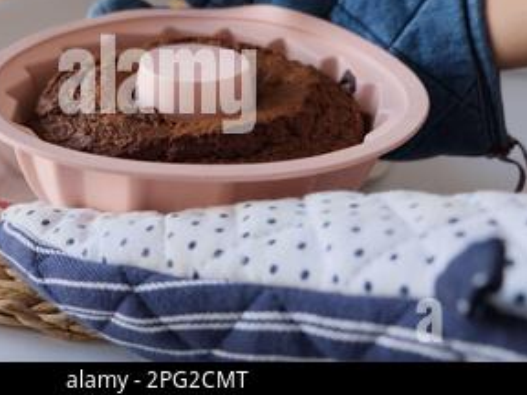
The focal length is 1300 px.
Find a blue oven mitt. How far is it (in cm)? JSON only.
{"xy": [372, 10], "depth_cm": 80.3}
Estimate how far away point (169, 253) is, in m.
0.62
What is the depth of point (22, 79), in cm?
76.7
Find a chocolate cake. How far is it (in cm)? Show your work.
Pixel: (180, 138)
Opposite edges: (33, 130), (359, 112)
Size in pixels = sqrt((359 - 33)^2 + (130 - 112)^2) = 326 px
Actual size: about 17.5 cm
Distance = focal length * actual size / size in pixels = 1300 * 17.5 / 326 = 69.8 cm
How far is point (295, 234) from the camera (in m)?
0.62
